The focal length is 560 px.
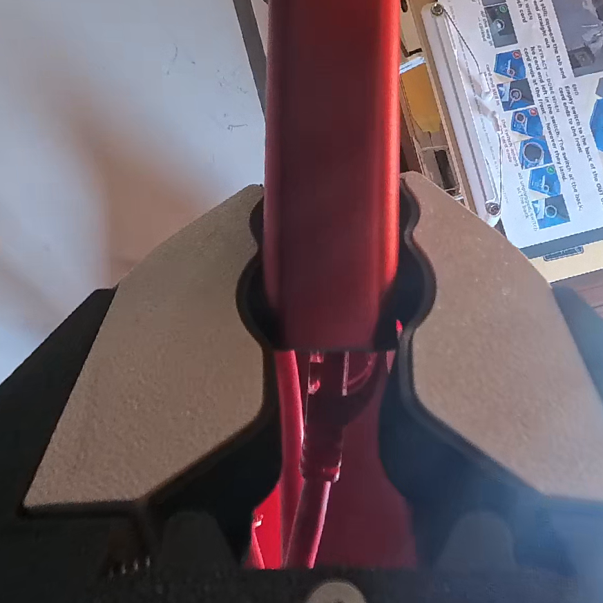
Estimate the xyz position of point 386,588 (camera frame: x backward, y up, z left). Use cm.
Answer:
(-5.5, -2.6, -0.8)

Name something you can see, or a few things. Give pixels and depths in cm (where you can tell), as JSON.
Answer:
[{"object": "red switch", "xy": [330, 137], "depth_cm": 8.5}, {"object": "red cord", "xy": [319, 446]}]

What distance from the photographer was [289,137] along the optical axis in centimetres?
8.6

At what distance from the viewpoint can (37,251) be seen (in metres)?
0.210

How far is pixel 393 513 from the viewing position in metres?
0.238

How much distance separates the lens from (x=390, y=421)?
0.085m

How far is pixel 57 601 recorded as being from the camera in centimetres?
6.0

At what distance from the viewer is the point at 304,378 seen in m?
0.111

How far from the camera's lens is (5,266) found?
0.197 meters

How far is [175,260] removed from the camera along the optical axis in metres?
0.102

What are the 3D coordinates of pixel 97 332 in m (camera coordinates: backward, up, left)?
(-0.089, -0.004, 0.031)
